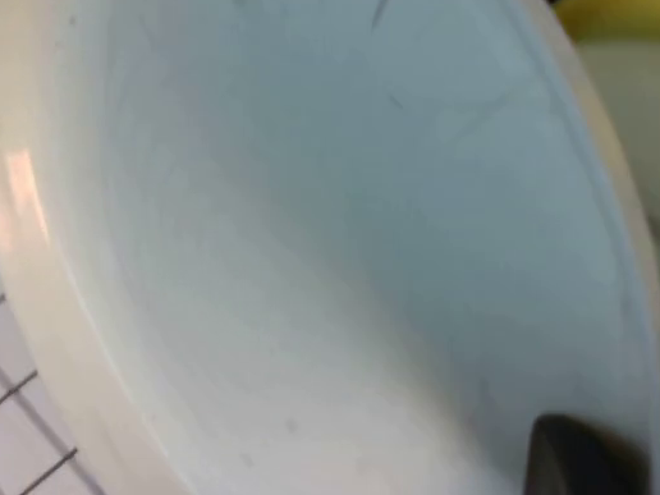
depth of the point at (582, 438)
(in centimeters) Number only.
10.5

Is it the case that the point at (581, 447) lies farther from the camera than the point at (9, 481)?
No.

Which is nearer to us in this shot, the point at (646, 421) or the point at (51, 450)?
point at (646, 421)

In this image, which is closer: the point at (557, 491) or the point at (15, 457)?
point at (557, 491)

